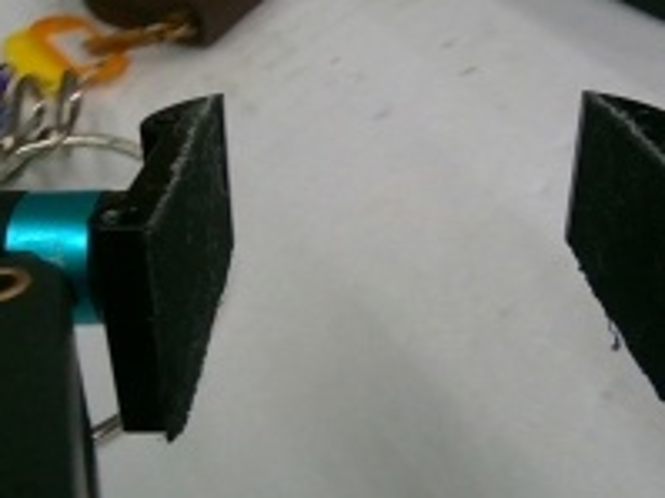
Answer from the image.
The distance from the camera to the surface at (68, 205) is 0.086 m.
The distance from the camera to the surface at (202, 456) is 0.166 m.
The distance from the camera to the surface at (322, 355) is 0.176 m.
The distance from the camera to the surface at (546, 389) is 0.163 m.
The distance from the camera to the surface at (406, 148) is 0.210 m.
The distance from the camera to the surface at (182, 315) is 0.089 m.
